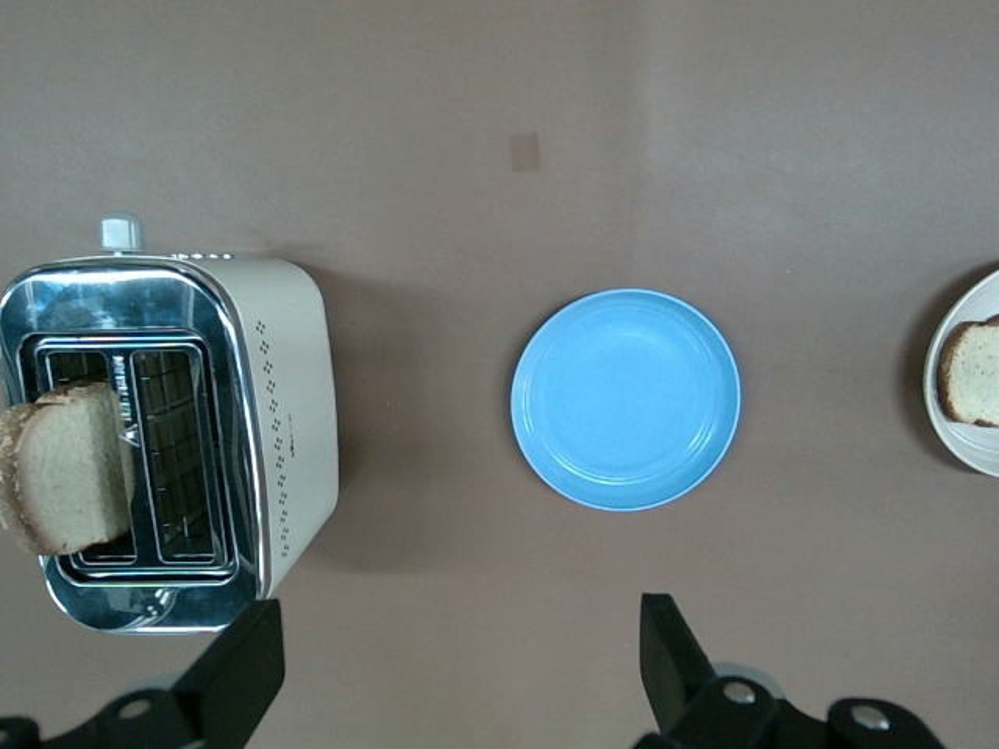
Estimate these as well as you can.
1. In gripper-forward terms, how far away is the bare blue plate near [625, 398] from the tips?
It's 37.9 cm.
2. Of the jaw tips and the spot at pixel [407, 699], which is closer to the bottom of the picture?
The spot at pixel [407, 699] is closer to the bottom edge than the jaw tips.
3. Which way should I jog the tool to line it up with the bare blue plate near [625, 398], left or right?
Going by the photo, right.
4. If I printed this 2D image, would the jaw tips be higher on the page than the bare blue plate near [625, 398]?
No.
